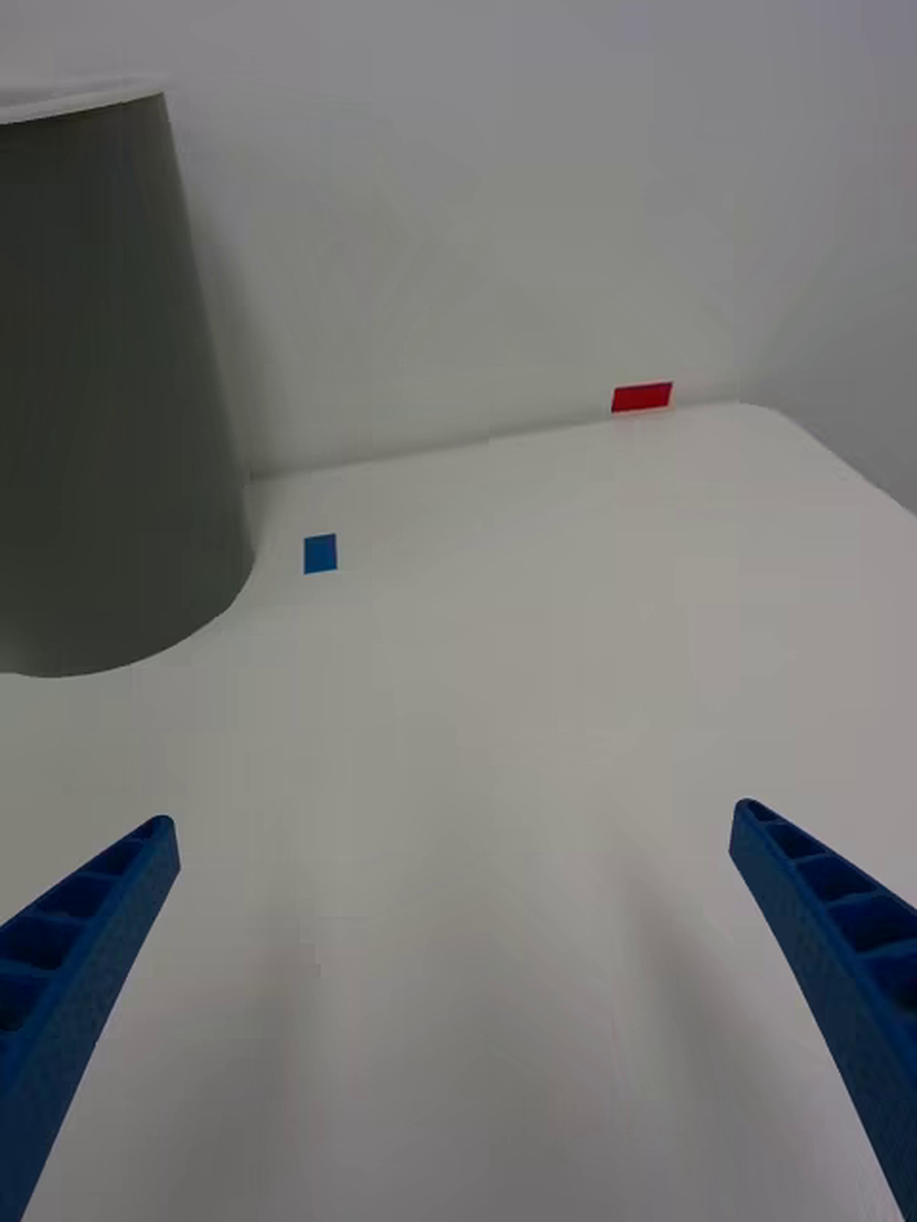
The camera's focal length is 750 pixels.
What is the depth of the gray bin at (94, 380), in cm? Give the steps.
True size ≈ 24.5 cm
Opposite edges: (127, 86), (127, 663)
Size in pixels = 663 - 86 = 577 px
Distance = focal length * true size / size in pixels = 750 * 24.5 / 577 = 31.8 cm
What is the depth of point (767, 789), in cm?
28.8
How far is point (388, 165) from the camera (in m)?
0.423
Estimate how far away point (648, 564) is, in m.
0.406
